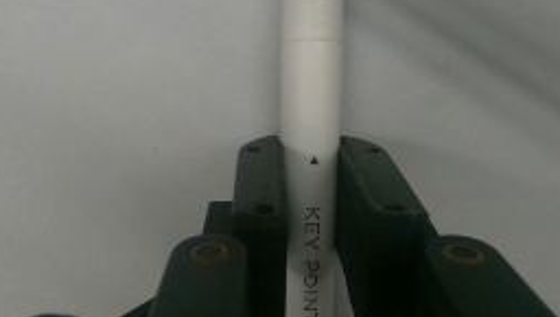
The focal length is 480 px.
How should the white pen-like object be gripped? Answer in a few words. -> Gently, by the sides of its barrel.
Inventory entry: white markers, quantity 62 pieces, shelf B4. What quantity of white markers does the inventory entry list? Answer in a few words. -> 62 pieces
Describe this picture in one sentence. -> A dark two-fingered gripper has its jaws on either side of a white, pen-like marker with "KEY POINT" printed on it, against a plain grey surface.
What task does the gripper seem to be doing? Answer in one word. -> Grasping
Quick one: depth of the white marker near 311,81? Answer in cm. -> Seen from the camera, the white marker near 311,81 lies at a depth of 8.3 cm.
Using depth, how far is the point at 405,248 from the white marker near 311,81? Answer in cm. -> The actual distance between the point at 405,248 and the white marker near 311,81 is close to 3.2 cm.
